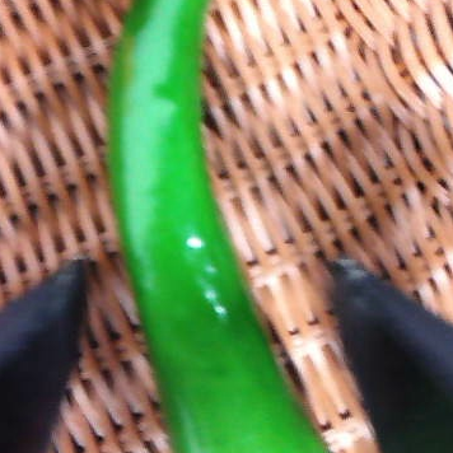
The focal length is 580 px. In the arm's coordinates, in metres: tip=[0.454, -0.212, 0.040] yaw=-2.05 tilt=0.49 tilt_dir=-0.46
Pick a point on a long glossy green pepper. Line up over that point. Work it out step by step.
Long glossy green pepper: pixel (176, 233)
Going straight down, the gripper lands at: (210, 275)
Error right in the picture ≈ -0.006 m
Error up in the picture ≈ 0.010 m
Picture right, in the arm's axes = (cos(yaw), sin(yaw)) = (cos(-2.05), sin(-2.05)) = (-0.461, -0.887)
Picture up, in the arm's axes = (-sin(yaw), cos(yaw)) = (0.887, -0.461)
Move = error right · picture right + error up · picture up = -0.006 · (-0.461, -0.887) + 0.010 · (0.887, -0.461) = (0.012, 0.001) m
Goal = tip + move = (0.454, -0.212) + (0.012, 0.001) = (0.466, -0.211) m
Length of the move = √(0.012² + 0.001²) = 0.012 m
Lined up to begin with (within 0.02 m)? 0.012 < 0.02, so yes
